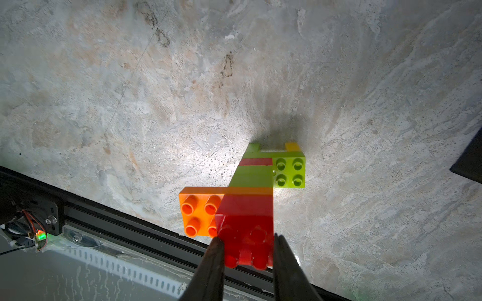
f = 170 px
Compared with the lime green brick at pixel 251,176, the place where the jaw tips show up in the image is lower.
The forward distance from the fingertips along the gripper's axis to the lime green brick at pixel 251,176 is 5.0 cm.
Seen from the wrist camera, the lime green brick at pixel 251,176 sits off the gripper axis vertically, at 0.8 cm up.
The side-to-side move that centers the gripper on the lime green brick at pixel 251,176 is 0.4 cm right.
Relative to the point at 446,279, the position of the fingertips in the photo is higher.
